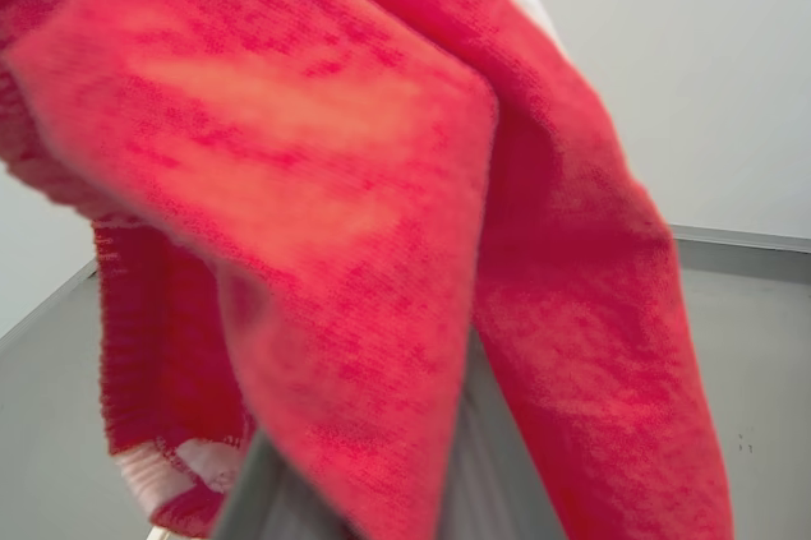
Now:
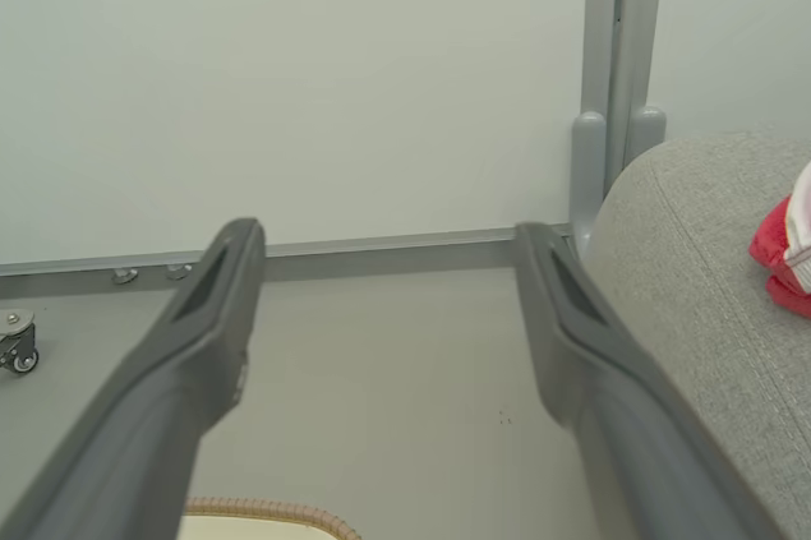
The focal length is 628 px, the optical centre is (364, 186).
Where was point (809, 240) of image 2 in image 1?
out of view
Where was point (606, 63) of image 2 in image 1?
out of view
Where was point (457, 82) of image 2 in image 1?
[756, 63]
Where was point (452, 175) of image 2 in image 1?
[722, 166]
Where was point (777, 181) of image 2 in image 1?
out of view
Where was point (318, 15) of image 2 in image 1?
out of view
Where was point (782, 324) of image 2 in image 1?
out of view
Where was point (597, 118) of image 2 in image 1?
out of view
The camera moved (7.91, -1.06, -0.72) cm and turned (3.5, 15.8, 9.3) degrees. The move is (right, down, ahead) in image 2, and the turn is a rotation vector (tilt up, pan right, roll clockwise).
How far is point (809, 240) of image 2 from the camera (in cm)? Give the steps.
Match in image 1: out of view, so can't triangulate
Depth by eye ≈ 26.5 cm
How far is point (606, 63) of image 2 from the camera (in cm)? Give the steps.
Match in image 1: out of view, so can't triangulate
Depth by eye ≈ 69.2 cm
